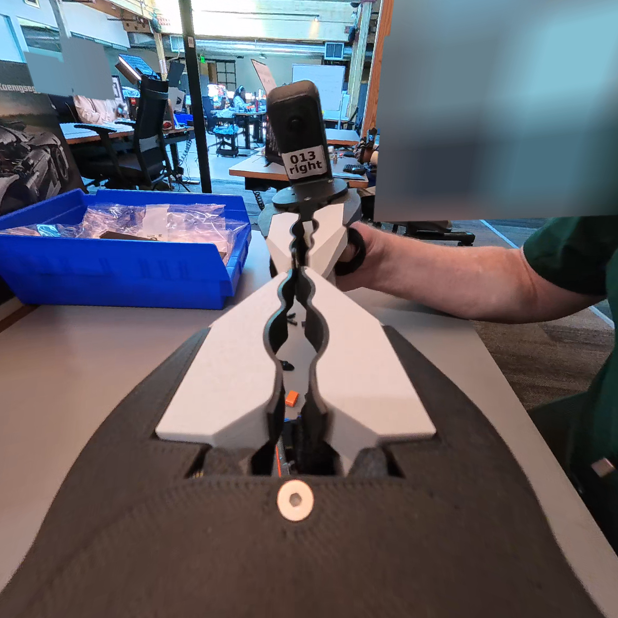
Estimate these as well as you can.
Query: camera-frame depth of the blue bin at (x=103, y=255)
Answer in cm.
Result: Somewhere near 32.3 cm.
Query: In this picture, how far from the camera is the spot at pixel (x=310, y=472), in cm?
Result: I'd estimate 21.9 cm.
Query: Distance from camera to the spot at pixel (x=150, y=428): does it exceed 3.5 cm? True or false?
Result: True.
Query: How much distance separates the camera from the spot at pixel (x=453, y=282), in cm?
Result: The depth is 37.2 cm.
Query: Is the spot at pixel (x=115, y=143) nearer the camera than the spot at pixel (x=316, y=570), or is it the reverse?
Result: The spot at pixel (x=316, y=570) is in front.
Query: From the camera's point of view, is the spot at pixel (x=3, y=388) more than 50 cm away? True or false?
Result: False.
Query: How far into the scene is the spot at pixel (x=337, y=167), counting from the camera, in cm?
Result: It's about 181.2 cm away.
